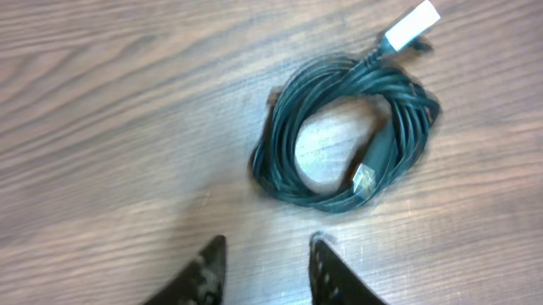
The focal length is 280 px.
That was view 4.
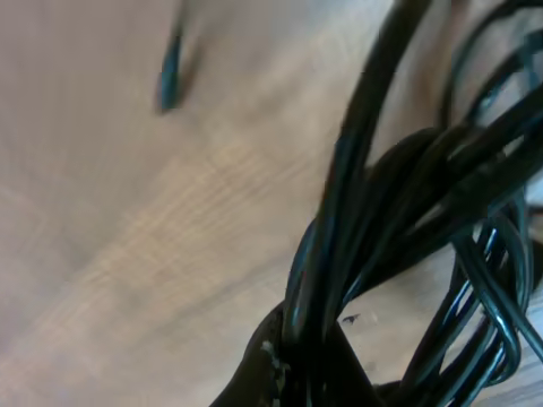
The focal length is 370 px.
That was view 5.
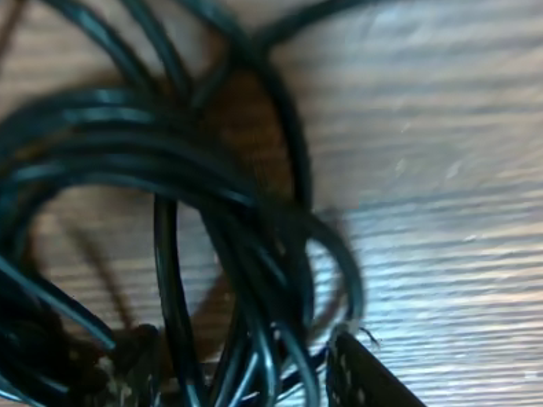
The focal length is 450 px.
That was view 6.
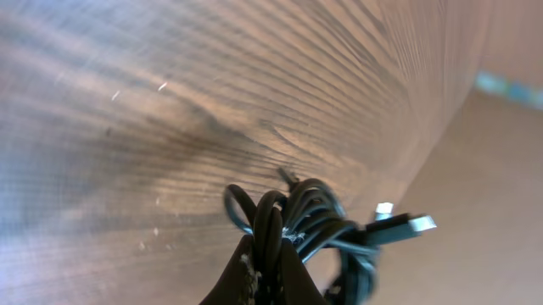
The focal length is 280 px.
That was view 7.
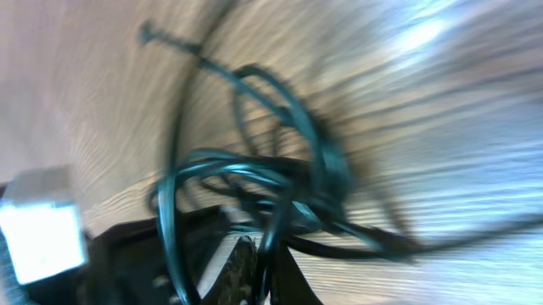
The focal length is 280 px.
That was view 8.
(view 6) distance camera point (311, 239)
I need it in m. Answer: 0.118
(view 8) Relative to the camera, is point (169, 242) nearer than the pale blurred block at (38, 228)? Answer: no
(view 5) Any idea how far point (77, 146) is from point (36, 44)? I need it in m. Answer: 0.059
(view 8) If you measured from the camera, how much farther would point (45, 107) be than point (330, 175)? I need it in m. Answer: 0.323
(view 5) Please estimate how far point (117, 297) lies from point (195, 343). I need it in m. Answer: 0.076
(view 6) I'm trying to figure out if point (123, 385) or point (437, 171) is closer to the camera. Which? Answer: point (123, 385)
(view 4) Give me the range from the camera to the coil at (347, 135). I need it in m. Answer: 0.203
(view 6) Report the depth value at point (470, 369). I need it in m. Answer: 0.134
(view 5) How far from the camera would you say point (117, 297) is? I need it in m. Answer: 0.310
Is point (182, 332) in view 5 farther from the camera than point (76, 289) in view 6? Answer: yes
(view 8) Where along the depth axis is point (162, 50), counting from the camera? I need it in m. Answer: 0.238
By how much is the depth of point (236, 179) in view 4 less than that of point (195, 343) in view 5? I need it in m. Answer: 0.097
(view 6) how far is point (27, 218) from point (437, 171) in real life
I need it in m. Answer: 0.106
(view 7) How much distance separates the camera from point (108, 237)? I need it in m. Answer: 0.138
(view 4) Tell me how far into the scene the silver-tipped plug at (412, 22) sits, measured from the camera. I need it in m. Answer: 0.211
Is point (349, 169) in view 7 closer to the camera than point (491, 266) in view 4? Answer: no
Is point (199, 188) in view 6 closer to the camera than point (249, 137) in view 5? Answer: yes
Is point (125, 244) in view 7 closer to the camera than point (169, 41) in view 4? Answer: yes
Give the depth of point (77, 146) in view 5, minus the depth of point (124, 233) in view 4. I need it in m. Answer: 0.054
